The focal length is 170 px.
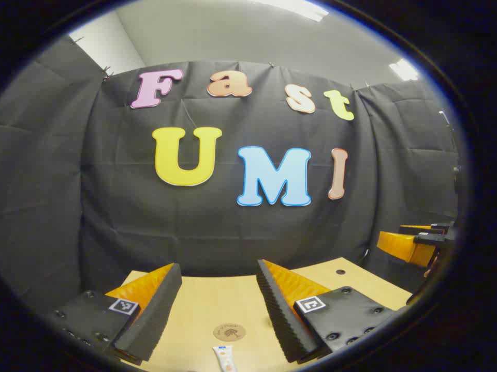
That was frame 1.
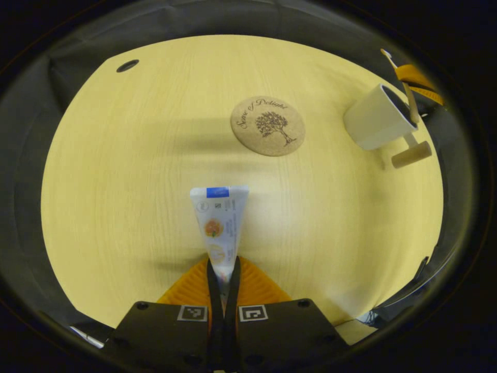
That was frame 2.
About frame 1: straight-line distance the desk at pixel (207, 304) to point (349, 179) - 104 centimeters
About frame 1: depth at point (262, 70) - 87 centimeters
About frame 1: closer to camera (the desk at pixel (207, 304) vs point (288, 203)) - the desk at pixel (207, 304)
